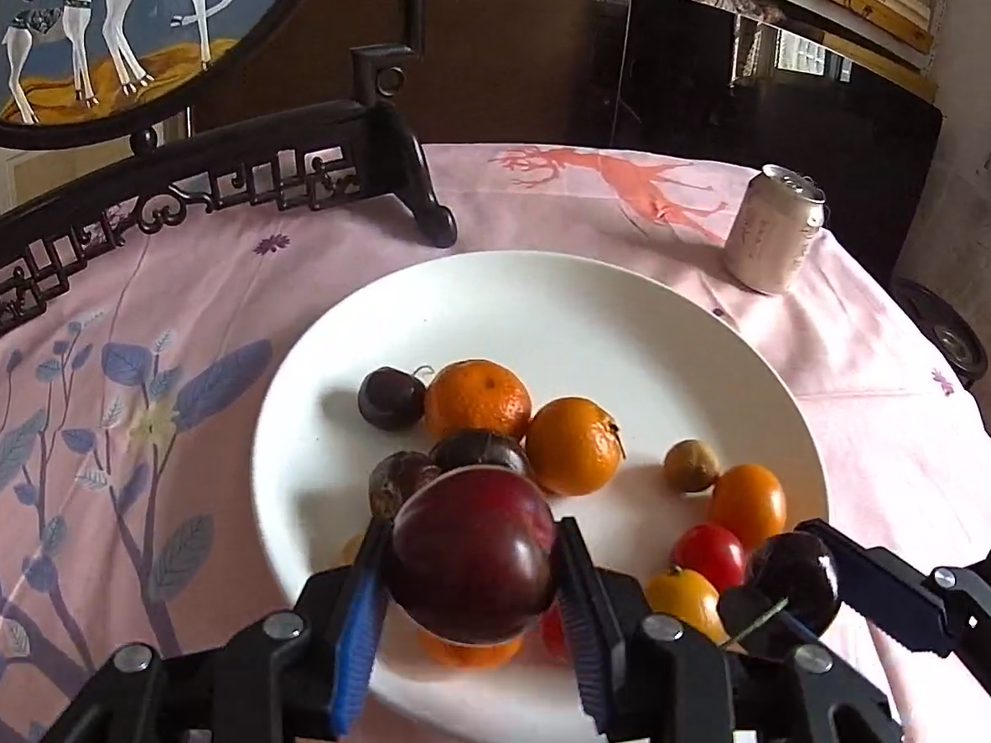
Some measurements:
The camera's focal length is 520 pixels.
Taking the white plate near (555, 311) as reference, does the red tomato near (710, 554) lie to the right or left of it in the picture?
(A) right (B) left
A
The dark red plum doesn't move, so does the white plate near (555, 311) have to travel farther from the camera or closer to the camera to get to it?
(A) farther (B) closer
B
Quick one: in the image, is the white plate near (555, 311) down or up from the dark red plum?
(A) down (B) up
B
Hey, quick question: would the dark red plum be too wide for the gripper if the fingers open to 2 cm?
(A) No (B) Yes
B
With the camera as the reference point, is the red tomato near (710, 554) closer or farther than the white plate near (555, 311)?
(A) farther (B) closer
B
